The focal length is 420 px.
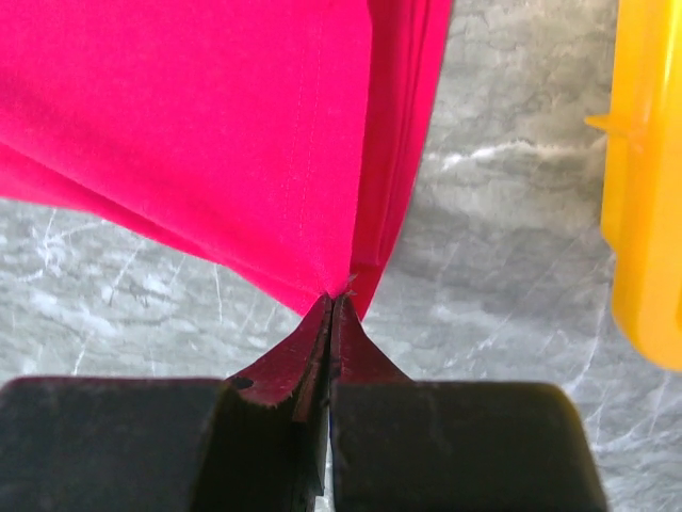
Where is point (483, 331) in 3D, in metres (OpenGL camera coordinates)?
(0.060, -0.035, -0.189)

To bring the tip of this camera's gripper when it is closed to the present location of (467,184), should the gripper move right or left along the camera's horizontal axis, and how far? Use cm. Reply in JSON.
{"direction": "right", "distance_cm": 5.1}

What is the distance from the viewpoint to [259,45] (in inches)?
6.00

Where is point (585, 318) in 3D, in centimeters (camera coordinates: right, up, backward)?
(10.1, -2.8, -17.8)

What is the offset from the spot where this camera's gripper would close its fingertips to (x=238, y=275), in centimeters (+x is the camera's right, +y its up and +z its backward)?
(-4.7, 0.8, -4.8)

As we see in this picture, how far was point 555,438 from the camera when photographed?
0.031m

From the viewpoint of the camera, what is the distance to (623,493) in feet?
0.704

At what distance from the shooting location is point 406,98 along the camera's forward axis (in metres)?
0.152

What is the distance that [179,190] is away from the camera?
0.178 meters

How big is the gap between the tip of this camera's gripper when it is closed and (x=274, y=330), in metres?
0.069

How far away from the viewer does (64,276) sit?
214 millimetres

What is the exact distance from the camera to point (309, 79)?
15.6 centimetres

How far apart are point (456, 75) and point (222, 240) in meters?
0.115

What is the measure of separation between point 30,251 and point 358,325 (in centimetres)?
19.3

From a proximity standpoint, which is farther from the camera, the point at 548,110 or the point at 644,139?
the point at 548,110

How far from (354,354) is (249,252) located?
0.103 meters

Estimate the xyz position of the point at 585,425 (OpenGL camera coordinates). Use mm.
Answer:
(115, -83, -201)

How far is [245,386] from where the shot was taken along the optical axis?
0.072 m

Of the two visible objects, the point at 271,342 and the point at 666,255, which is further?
the point at 271,342

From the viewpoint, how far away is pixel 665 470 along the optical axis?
0.205m

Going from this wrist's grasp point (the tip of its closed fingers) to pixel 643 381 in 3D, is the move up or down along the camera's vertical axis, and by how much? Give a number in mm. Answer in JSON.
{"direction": "down", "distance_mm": 39}

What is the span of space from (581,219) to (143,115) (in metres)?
0.179

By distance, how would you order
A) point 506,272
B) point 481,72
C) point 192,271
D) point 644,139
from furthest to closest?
point 192,271
point 506,272
point 481,72
point 644,139

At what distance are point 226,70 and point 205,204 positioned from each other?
2.15 inches

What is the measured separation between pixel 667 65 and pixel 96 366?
27.9 centimetres

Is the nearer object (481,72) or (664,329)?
(664,329)

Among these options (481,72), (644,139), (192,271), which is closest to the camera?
(644,139)
